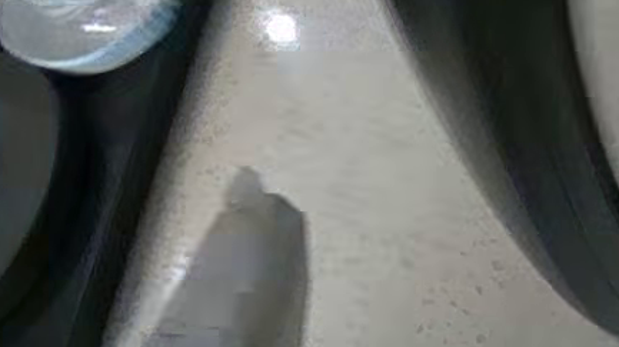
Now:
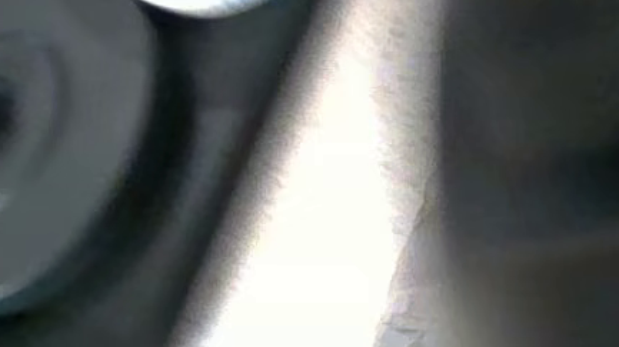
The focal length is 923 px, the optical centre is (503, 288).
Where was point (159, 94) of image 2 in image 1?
[68, 139]
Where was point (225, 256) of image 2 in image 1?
[140, 259]
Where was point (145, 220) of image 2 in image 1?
[69, 244]
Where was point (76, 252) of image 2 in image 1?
[12, 277]
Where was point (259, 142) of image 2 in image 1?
[159, 163]
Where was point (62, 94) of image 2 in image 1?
out of view
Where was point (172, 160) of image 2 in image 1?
[87, 192]
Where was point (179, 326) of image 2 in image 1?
[110, 324]
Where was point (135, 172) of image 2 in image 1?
[55, 203]
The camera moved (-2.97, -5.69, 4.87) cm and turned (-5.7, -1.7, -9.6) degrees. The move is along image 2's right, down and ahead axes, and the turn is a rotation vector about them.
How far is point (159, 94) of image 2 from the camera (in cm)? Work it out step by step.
Match in image 1: (68, 139)
Lens distortion: small
Corrected for the turn = (68, 139) rotated by (5.7, 1.7, 9.6) degrees = (129, -24)
Shift in y = -24 - 94 = -118 px
Pixels from centre = -24 - 288 = -312 px
Depth = (focal length × move down - pixels from centre × move ahead) / shift = (923 × (-5.69) - (-312) × 4.87) / (-118) = (-5251.87 - (-1519.44)) / (-118) = -3732.43 / (-118) = 31.6 cm
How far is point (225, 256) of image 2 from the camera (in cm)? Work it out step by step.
Match in image 1: (140, 259)
Lens distortion: small
Corrected for the turn = (140, 259) rotated by (5.7, 1.7, 9.6) degrees = (185, 110)
Shift in y = 110 - 256 = -146 px
Pixels from centre = 110 - 288 = -178 px
Depth = (focal length × move down - pixels from centre × move ahead) / shift = (923 × (-5.69) - (-178) × 4.87) / (-146) = (-5251.87 - (-866.86)) / (-146) = -4385.01 / (-146) = 30.0 cm
